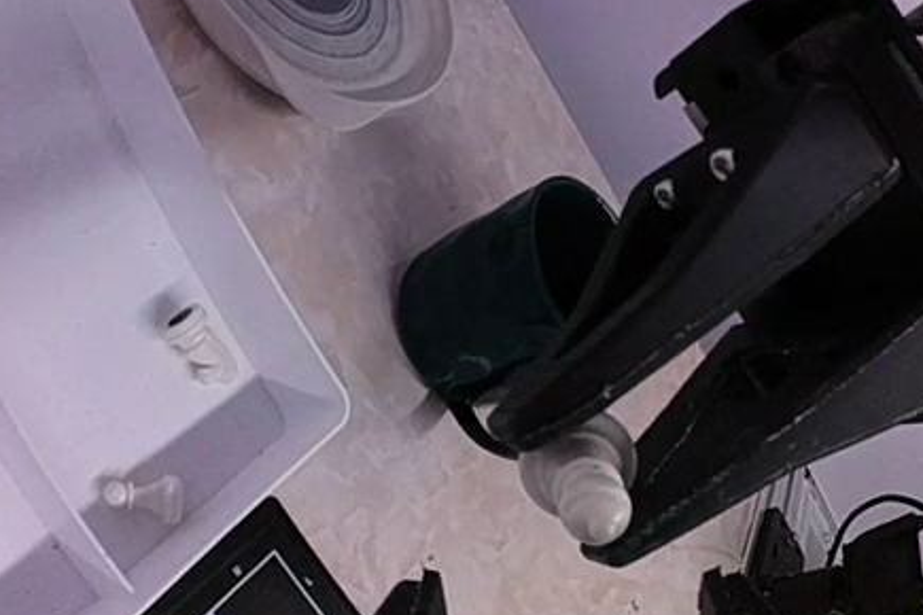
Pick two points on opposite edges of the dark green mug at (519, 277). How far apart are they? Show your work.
Physical size: about 11.4 cm
Edges: (408, 355), (611, 213)
Size in pixels = sqrt((611 - 408)^2 + (355 - 213)^2) = 248 px
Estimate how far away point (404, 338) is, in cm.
32.9
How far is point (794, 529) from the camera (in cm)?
61.4
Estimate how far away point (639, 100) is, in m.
0.621
